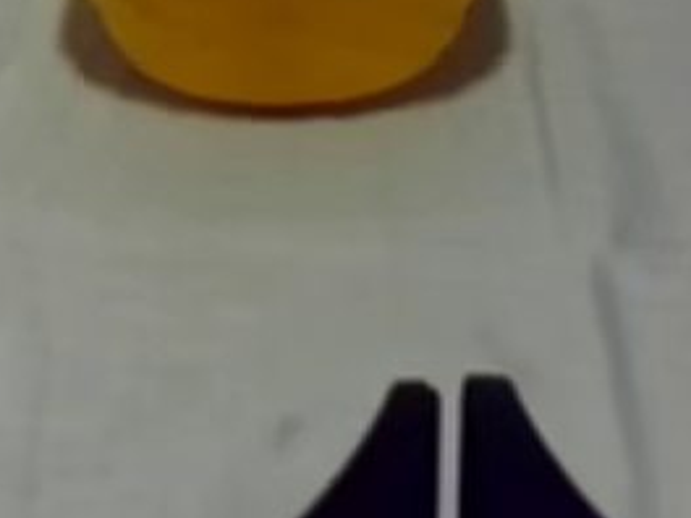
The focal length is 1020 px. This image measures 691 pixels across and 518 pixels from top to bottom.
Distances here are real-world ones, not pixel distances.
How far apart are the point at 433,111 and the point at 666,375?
5.39 inches

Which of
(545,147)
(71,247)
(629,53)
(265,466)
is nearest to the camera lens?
(265,466)

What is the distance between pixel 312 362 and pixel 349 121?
109 mm

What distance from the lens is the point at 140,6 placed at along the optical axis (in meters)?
0.337

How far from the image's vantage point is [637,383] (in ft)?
1.018

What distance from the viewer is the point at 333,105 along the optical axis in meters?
0.384

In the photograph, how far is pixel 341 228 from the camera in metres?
0.344

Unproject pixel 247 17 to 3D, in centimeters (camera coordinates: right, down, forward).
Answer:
(-3.4, -8.0, 33.3)

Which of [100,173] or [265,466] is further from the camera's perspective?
[100,173]

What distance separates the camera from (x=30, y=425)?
286 mm

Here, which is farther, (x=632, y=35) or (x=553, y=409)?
(x=632, y=35)

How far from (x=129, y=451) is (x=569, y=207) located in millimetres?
176

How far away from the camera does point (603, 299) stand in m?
0.330

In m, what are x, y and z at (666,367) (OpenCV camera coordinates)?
(0.102, 0.035, 0.314)

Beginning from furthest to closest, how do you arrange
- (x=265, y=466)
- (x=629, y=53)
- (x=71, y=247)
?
(x=629, y=53)
(x=71, y=247)
(x=265, y=466)

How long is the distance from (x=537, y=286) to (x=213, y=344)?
0.108 metres

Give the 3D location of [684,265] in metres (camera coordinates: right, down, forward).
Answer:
(0.118, 0.003, 0.343)

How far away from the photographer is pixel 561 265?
33.9 centimetres

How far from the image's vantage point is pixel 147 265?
32.8 cm

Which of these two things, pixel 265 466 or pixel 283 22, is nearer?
pixel 265 466

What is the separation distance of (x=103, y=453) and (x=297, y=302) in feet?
0.262

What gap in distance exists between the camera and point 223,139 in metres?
0.367

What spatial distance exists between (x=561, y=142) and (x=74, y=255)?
0.184 m
